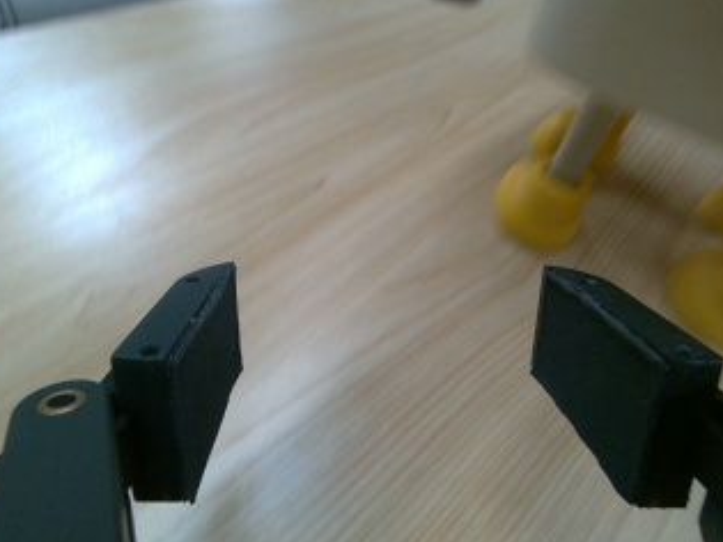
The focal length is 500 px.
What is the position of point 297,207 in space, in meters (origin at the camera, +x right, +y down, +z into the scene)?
(-0.026, -0.026, 0.203)

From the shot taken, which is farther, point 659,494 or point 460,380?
point 460,380

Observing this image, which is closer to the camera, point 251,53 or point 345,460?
point 345,460

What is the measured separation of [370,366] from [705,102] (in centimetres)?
12.1

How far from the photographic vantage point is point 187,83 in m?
0.249

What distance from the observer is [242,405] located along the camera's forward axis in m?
0.145

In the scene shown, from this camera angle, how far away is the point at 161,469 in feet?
0.233

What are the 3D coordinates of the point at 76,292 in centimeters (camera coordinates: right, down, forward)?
(-9.3, 0.7, 15.9)

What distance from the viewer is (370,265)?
18.9 cm

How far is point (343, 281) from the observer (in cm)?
18.2

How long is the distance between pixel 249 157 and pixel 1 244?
0.328ft

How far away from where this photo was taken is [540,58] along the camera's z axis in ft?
0.522

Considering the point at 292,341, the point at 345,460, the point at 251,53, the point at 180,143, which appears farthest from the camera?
the point at 251,53

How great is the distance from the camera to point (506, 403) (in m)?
0.160

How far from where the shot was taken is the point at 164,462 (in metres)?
0.071

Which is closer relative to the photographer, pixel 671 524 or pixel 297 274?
pixel 671 524

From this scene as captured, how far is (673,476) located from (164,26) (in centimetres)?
31.8

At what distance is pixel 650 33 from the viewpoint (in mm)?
137

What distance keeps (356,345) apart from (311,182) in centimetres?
8.2

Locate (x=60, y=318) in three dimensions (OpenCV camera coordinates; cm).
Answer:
(-9.5, 1.5, 15.3)

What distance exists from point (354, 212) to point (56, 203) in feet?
0.376

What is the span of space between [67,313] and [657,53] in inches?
7.46

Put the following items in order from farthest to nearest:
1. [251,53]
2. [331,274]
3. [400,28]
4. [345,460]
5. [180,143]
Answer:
[400,28], [251,53], [180,143], [331,274], [345,460]
